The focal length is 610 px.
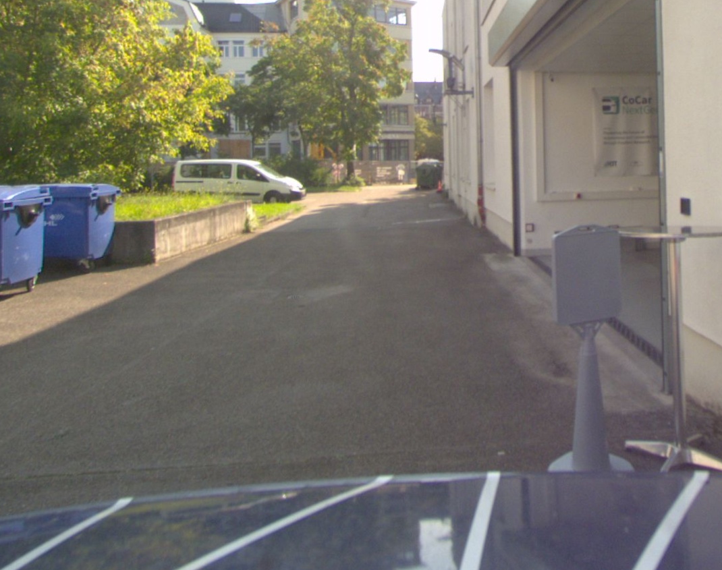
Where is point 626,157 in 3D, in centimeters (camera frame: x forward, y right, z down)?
(946, 446, -205)

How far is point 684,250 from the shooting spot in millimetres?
3372

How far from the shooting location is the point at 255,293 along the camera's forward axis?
919 centimetres

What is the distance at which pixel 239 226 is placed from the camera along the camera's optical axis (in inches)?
615

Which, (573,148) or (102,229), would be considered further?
(102,229)

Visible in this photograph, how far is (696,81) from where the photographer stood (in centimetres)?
303

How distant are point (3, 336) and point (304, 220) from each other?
1305cm

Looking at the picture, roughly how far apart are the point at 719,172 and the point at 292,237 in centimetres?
1324

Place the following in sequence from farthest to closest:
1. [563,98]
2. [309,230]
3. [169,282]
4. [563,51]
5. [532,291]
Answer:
1. [309,230]
2. [169,282]
3. [563,98]
4. [532,291]
5. [563,51]

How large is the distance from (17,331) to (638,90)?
902 cm

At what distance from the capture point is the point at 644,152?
940 cm

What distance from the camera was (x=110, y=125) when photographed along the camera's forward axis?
544 inches

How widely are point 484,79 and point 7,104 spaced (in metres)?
9.67

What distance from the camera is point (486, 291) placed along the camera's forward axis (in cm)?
828

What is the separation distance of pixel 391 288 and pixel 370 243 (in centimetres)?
500

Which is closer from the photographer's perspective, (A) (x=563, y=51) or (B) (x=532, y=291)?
(A) (x=563, y=51)

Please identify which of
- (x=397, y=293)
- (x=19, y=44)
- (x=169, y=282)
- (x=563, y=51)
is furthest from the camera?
(x=19, y=44)

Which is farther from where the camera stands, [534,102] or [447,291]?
[534,102]

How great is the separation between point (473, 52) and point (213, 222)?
7.04 meters

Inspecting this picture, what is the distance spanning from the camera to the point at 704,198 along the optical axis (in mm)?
3111

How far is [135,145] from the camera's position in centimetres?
1524

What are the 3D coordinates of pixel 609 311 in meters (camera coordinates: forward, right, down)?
(2.64, 1.12, 0.13)

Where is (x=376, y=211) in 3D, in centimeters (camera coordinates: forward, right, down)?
(2179, 70, -255)
